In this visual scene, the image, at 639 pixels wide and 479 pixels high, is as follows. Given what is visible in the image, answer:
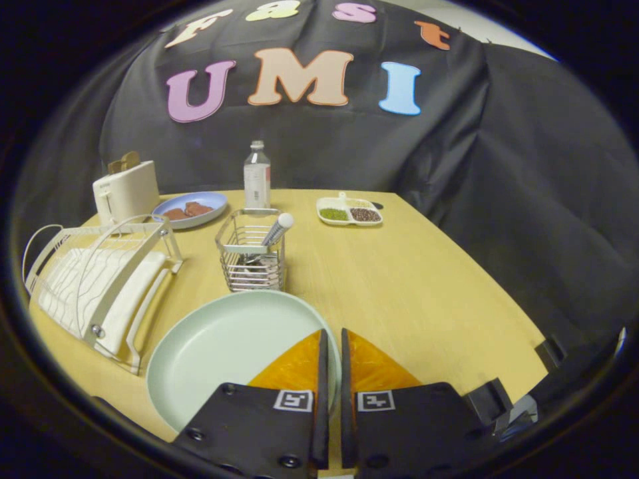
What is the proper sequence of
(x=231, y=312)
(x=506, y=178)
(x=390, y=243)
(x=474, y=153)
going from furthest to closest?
(x=474, y=153) → (x=506, y=178) → (x=390, y=243) → (x=231, y=312)

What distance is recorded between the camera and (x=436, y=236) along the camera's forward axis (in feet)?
1.625

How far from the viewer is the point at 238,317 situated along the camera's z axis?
20.8 centimetres

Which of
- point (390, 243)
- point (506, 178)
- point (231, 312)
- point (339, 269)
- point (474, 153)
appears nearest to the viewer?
point (231, 312)

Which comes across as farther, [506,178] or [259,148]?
[506,178]

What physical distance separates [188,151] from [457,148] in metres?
1.140

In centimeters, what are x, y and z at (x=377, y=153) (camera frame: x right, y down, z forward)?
(21.5, -38.6, 76.4)

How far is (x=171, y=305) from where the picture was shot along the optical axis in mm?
267

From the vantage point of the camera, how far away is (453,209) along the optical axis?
2.946 ft

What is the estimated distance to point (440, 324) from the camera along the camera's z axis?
0.261m

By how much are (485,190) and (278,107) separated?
0.942m

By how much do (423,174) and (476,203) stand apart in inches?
11.82

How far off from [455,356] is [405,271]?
0.653 ft

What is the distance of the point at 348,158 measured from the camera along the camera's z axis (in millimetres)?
773

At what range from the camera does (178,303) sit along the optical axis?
273 millimetres

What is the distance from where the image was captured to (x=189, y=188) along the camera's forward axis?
0.781 m

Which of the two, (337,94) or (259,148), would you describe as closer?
(259,148)

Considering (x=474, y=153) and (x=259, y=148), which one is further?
(x=474, y=153)

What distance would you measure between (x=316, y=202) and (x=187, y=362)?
0.562 meters

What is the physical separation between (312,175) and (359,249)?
1.617ft

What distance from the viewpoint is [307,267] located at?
1.230 feet

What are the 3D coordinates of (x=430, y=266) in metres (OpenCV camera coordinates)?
(0.218, 0.060, 0.385)

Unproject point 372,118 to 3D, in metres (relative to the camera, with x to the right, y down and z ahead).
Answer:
(0.188, -0.532, 0.695)
